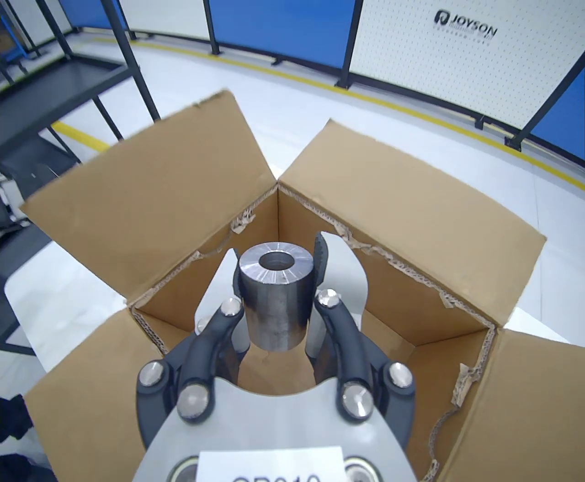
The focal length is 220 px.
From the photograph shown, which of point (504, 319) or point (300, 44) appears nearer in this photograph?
point (504, 319)

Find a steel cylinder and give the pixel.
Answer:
[276,304]

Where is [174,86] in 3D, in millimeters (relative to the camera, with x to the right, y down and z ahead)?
(-958, -1337, 1863)

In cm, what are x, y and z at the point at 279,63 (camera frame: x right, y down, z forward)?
(-4.4, -174.1, 210.6)

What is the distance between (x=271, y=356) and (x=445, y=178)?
0.345m

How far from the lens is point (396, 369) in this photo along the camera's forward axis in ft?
0.224

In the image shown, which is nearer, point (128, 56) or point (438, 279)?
point (438, 279)

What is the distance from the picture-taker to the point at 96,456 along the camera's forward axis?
15.2 centimetres

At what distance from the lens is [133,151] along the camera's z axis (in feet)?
0.678

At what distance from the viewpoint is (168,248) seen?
0.793 ft

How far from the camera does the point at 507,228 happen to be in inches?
9.23

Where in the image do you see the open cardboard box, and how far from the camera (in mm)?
[412,237], 250 mm

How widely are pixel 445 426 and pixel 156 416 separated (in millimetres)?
238

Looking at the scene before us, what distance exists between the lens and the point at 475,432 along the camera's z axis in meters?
0.151

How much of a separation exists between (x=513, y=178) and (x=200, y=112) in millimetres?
2106

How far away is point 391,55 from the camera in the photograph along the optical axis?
5.353 ft

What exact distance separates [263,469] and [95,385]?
21.6 cm

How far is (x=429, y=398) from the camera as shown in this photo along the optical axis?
8.53 inches
